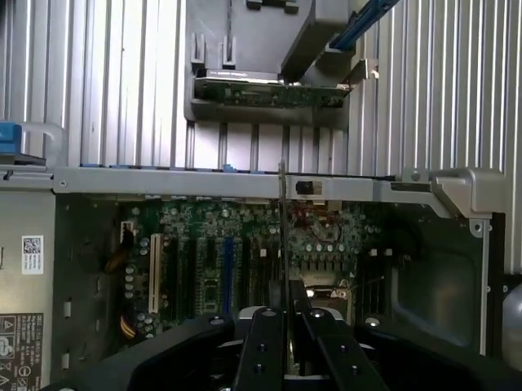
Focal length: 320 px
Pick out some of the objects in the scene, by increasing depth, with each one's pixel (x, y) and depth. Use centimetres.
metal computer case: [445, 294]; 31.0 cm
green expansion card: [225, 87]; 32.5 cm
blue plastic part: [348, 44]; 35.9 cm
blue plastic part: [228, 243]; 37.0 cm

